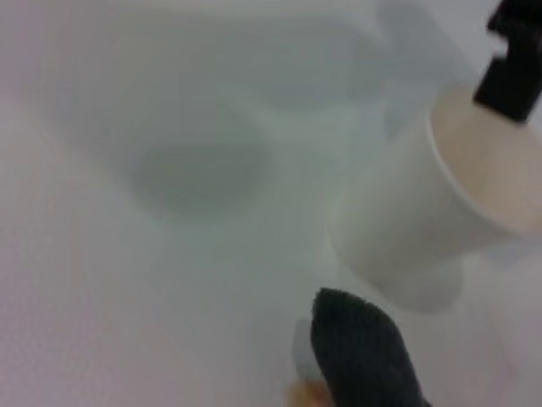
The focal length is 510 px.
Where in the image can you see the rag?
(364, 351)

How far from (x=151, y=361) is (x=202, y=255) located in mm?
48

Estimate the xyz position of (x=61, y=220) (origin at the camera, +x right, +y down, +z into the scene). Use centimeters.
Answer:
(-7.9, 0.6, 19.1)

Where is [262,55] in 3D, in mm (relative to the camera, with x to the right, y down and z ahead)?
(-8, -84, 289)

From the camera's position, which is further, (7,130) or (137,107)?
(137,107)

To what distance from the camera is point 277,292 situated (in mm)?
223

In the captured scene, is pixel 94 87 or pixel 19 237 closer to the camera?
pixel 19 237

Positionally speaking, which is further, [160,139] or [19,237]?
[160,139]

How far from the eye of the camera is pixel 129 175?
21.3 centimetres

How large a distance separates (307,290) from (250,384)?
51mm

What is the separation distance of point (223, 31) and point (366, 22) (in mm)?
124

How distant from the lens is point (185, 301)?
0.656 feet

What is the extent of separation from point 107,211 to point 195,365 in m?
0.07

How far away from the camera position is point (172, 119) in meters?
0.24

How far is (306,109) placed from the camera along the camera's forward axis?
28.7 cm

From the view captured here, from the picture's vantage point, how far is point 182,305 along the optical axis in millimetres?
199

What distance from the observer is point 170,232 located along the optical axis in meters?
0.21

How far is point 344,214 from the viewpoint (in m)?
0.24
